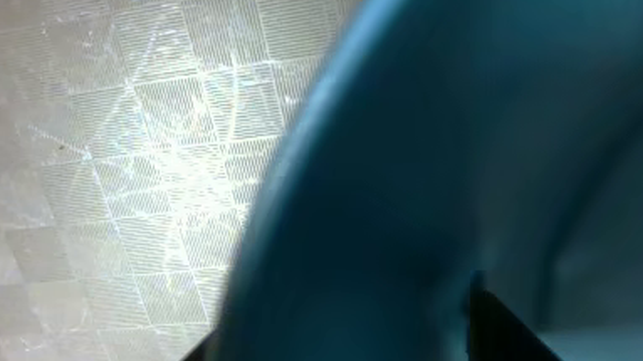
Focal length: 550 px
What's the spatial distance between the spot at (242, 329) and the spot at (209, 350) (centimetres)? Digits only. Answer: 0.9
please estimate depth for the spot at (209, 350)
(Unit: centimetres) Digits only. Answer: 7.4
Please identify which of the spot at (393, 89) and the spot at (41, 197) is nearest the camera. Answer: spot at (393, 89)
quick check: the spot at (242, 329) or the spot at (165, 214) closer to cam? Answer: spot at (242, 329)
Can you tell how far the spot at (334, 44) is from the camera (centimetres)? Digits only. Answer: 8.6
